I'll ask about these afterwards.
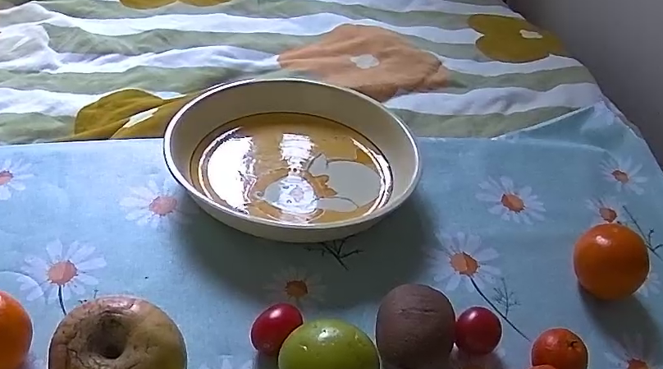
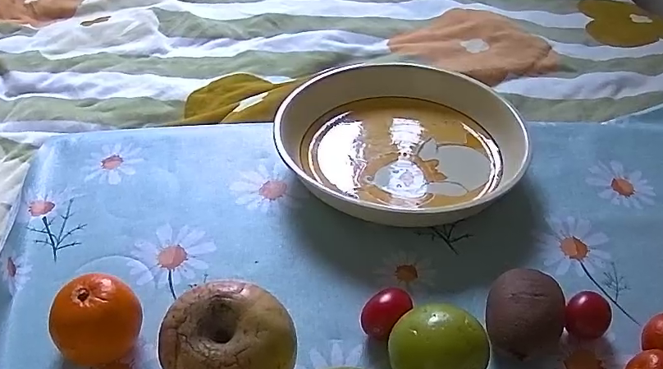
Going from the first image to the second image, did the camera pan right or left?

left

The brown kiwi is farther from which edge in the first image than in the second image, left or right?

right

